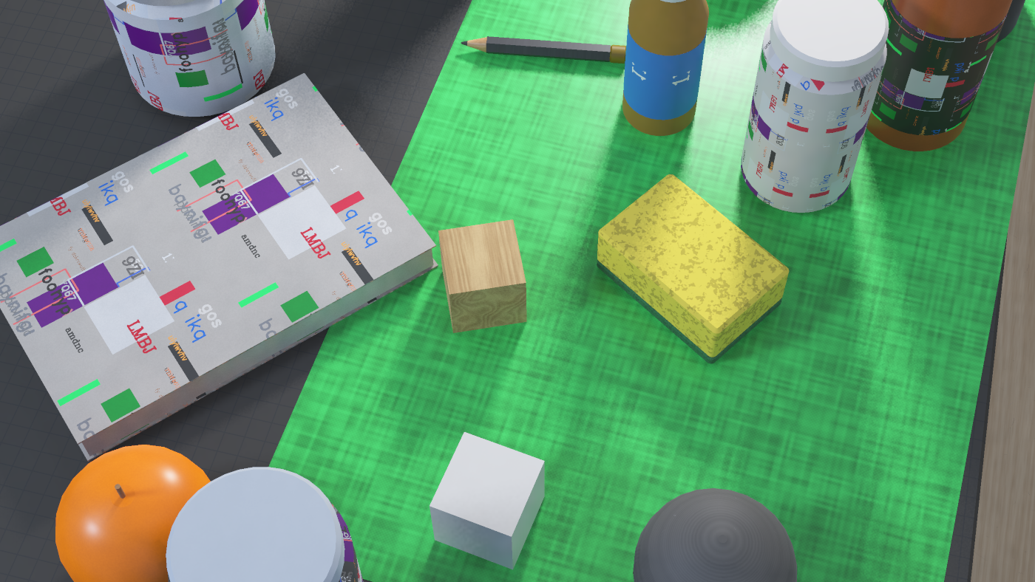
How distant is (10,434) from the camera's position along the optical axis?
789 mm

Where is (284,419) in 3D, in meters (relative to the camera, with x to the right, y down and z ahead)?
(-0.119, 0.065, 0.791)

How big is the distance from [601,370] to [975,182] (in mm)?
241

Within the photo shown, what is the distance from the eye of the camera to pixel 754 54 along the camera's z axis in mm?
912

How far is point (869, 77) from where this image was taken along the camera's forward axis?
76.1 centimetres

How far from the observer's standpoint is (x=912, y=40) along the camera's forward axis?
80.4cm

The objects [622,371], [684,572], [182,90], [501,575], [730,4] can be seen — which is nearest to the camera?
[684,572]

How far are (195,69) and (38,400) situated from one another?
198 mm

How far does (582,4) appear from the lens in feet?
3.063

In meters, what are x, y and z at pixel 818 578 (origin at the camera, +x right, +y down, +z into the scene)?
(0.144, 0.138, 0.742)

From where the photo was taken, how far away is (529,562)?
749 mm

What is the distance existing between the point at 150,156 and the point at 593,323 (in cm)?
26.1

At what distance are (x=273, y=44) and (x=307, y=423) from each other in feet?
0.793

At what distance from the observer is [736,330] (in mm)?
794

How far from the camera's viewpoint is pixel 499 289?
2.581ft

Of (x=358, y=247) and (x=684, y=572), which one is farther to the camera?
(x=358, y=247)

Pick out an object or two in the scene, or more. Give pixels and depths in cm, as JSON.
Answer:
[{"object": "cube", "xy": [483, 275], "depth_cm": 78.8}, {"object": "jar", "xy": [812, 100], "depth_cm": 76.4}]

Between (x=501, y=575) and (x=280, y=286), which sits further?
(x=280, y=286)
